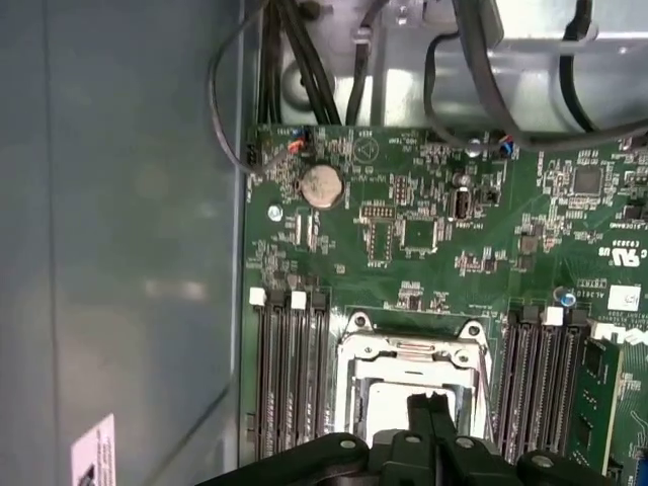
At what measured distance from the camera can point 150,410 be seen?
0.440 ft

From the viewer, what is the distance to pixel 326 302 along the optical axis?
0.630ft

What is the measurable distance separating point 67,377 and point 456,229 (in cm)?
16.3

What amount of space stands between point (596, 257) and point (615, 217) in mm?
20

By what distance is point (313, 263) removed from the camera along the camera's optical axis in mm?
204

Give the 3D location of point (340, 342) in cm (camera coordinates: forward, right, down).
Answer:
(20.5, 0.9, 4.7)

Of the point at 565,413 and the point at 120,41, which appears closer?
the point at 120,41

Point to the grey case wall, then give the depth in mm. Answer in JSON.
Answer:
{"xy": [122, 253], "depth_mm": 114}

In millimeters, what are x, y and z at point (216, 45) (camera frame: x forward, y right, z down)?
(164, -44, -85)

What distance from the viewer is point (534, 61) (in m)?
0.190

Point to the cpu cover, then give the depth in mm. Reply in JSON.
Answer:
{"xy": [405, 350], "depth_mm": 196}

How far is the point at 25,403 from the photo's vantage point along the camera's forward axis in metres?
0.085

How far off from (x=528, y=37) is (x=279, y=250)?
13.7 cm

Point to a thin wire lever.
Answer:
[485, 377]

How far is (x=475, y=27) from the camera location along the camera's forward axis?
11.5 cm

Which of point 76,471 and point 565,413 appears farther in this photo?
point 565,413

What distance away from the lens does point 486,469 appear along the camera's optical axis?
0.093 meters

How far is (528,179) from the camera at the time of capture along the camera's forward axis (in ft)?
0.607

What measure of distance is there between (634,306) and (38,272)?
9.06 inches
